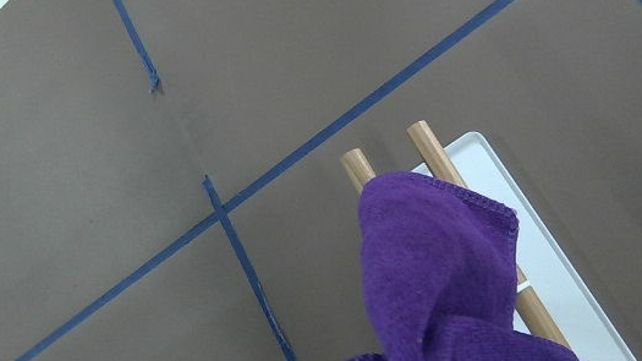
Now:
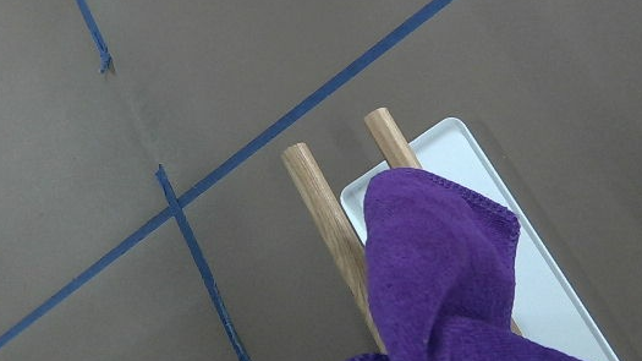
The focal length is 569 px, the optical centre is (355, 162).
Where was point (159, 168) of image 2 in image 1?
[206, 178]
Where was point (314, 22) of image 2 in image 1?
[349, 49]
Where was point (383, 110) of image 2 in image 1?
[423, 123]
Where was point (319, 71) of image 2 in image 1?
[354, 92]
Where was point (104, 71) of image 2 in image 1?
[154, 91]
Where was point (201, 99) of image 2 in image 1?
[245, 116]
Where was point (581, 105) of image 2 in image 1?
[584, 121]
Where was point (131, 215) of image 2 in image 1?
[178, 221]
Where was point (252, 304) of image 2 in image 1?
[293, 298]
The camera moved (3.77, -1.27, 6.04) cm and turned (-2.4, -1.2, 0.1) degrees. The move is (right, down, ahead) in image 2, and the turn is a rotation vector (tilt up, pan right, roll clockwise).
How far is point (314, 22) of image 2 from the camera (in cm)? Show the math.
Match in image 1: (349, 49)
Lens distortion: small
Corrected for the turn = (349, 49) rotated by (2.4, 1.2, -0.1) degrees = (361, 24)
Disparity in x = 361 - 314 = 47 px
Pixels from centre = 361 - 355 = 6 px
Depth = (focal length * move right - pixels from centre * move ahead) / disparity = (569 * 3.77 - 6 * 6.04) / 47 = (2145.13 - 36.24) / 47 = 2108.89 / 47 = 44.9 cm
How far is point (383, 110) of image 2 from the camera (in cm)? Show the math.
Match in image 1: (423, 123)
Lens distortion: small
Corrected for the turn = (423, 123) rotated by (2.4, 1.2, -0.1) degrees = (435, 99)
Disparity in x = 435 - 383 = 52 px
Pixels from centre = 435 - 355 = 80 px
Depth = (focal length * move right - pixels from centre * move ahead) / disparity = (569 * 3.77 - 80 * 6.04) / 52 = (2145.13 - 483.2) / 52 = 1661.93 / 52 = 32.0 cm
